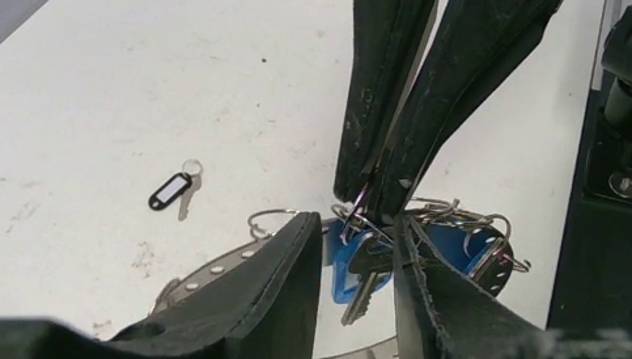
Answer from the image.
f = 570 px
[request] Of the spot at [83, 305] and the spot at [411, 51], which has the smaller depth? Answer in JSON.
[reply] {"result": "spot at [411, 51]"}
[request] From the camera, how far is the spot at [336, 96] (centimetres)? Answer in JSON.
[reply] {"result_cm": 62.3}
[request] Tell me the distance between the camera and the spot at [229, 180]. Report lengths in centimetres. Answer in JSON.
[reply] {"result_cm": 57.4}
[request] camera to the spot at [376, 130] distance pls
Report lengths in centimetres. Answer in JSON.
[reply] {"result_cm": 14.2}
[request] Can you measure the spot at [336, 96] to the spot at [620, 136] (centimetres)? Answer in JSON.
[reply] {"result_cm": 29.6}
